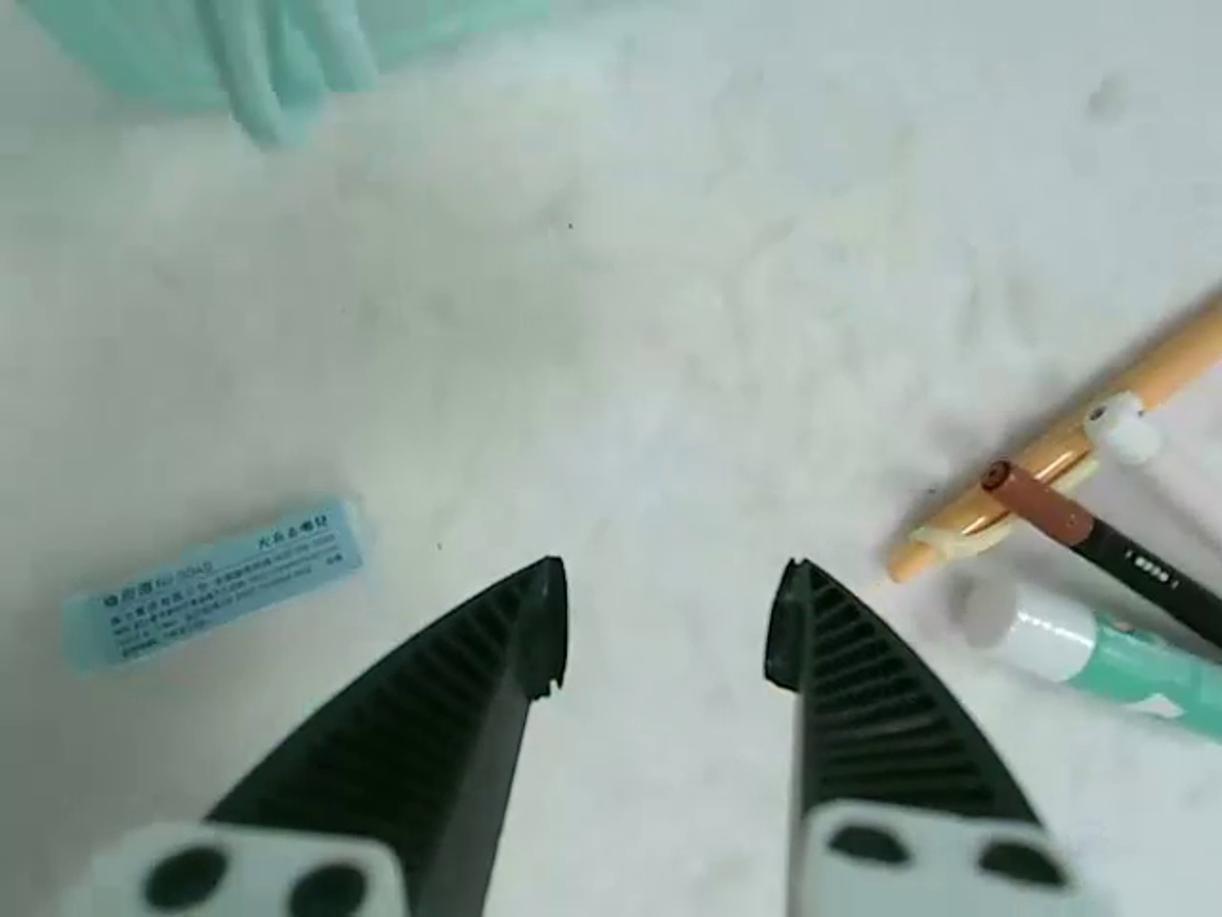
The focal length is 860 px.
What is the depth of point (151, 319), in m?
0.19
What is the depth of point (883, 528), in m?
0.21
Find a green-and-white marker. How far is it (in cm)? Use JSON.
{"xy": [1117, 667], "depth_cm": 19.6}
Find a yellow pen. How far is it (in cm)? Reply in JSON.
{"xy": [1072, 449], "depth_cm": 21.0}
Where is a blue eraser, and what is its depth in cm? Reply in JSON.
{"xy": [212, 583], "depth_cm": 17.6}
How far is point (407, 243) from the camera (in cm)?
19.8
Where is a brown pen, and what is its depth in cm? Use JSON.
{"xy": [1117, 554], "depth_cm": 20.0}
